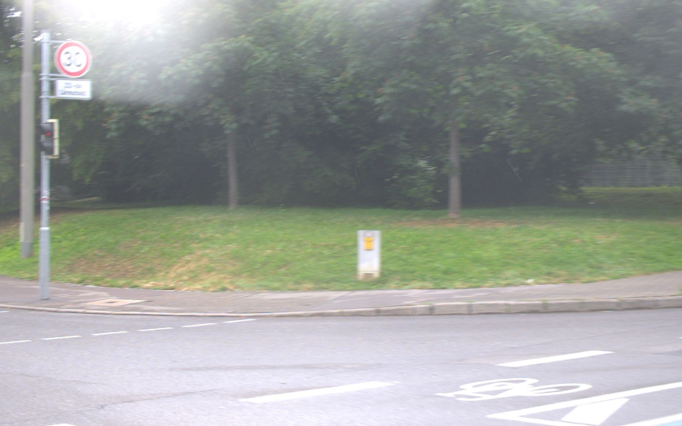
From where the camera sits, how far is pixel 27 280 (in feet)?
87.0

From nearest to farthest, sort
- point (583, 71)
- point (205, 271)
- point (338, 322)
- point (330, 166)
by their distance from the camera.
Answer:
point (338, 322) → point (205, 271) → point (583, 71) → point (330, 166)

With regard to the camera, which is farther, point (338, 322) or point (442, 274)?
point (442, 274)

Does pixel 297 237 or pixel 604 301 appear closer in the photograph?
pixel 604 301

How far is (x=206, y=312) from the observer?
19085 mm

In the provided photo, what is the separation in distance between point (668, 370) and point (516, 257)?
35.1 ft

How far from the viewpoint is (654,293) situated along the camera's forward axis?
62.6ft

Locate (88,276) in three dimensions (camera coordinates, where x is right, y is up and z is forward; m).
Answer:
(-5.02, -1.25, 25.81)

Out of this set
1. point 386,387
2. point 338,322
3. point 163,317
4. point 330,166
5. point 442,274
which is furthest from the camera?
point 330,166

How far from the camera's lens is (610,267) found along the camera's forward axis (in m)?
22.2

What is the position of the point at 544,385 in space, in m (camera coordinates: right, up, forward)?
(1.73, -1.45, 11.02)

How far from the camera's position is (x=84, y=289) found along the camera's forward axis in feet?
77.1

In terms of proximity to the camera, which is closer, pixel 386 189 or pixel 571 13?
pixel 571 13

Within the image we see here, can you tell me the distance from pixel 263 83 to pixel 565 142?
770 centimetres

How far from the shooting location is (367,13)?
2567 centimetres

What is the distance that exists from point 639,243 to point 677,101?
16.6 ft

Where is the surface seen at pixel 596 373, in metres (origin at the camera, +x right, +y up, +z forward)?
(2.29, -1.43, 11.66)

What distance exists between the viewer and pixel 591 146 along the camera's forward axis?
3129 centimetres

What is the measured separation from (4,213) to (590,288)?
21.0 metres

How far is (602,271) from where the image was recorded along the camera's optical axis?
72.1 ft

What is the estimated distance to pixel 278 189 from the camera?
33971 millimetres

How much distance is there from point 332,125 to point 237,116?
16.2ft

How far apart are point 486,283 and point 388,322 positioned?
14.3 feet
